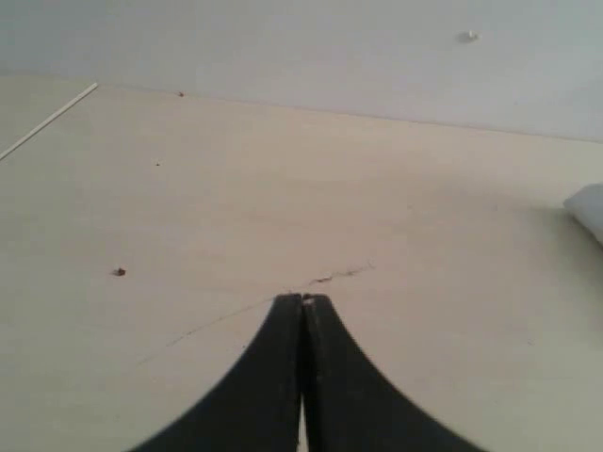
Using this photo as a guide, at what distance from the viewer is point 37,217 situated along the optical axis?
423 millimetres

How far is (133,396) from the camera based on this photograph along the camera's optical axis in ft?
0.947

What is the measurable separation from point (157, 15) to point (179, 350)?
18.43 inches

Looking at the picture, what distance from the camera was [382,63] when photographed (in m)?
0.628

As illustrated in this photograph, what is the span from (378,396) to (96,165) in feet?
1.619

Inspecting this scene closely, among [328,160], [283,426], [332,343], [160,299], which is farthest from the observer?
[328,160]

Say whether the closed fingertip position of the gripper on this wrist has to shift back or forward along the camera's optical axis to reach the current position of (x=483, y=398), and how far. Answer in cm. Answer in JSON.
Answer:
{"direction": "forward", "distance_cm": 18.4}

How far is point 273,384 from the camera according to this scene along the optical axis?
76mm

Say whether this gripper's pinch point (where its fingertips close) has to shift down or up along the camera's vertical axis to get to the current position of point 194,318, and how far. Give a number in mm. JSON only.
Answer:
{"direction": "down", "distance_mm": 52}

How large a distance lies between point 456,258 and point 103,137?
42.1cm

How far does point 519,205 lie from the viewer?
505 mm

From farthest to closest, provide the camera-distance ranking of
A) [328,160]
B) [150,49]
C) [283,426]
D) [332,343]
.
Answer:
[150,49] > [328,160] > [332,343] > [283,426]

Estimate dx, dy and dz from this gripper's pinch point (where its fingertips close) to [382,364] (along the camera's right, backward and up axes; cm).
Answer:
(5.5, -20.1, -7.8)

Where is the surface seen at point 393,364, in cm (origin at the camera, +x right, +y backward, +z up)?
(6.4, -32.1, -11.0)

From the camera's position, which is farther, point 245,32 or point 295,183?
point 245,32

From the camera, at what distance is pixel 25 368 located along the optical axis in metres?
0.298

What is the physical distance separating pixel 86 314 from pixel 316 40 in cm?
44.3

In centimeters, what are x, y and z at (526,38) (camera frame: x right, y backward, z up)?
(28.5, -59.1, 21.1)

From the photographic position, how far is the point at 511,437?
28.3cm

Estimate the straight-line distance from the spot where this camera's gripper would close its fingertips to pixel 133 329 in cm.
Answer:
24.8

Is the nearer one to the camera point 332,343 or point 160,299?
point 332,343

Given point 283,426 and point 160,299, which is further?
point 160,299

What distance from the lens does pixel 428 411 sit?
295 millimetres

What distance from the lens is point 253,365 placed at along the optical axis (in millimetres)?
82

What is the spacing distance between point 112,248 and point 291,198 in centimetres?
17.9

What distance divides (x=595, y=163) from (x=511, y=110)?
0.127m

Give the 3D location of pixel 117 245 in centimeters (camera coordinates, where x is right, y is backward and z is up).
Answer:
(-15.7, -40.0, -3.5)
